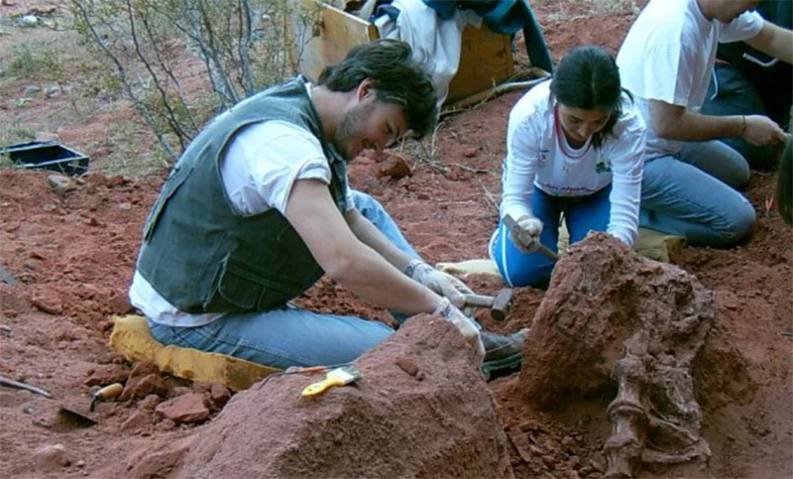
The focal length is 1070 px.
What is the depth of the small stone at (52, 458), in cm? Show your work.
Edges: (33, 459), (68, 454)
Real size ≈ 8.7 cm
Size in pixels = √((68 - 33)² + (459 - 454)²) = 35 px
Depth = focal length · real size / size in pixels = 1070 · 8.7 / 35 = 266.0 cm
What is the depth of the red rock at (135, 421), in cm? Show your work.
Edges: (121, 423), (153, 423)
Real size ≈ 8.4 cm
Size in pixels = 153 - 121 = 32 px
Depth = focal length · real size / size in pixels = 1070 · 8.4 / 32 = 280.9 cm
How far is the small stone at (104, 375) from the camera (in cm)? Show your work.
Edges: (85, 378), (129, 371)
Real size ≈ 13.3 cm
Size in pixels = √((129 - 85)² + (378 - 371)²) = 45 px
Depth = focal length · real size / size in pixels = 1070 · 13.3 / 45 = 316.2 cm
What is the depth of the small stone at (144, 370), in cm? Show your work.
Edges: (129, 375), (159, 371)
Real size ≈ 9.2 cm
Size in pixels = √((159 - 129)² + (375 - 371)²) = 30 px
Depth = focal length · real size / size in pixels = 1070 · 9.2 / 30 = 328.1 cm
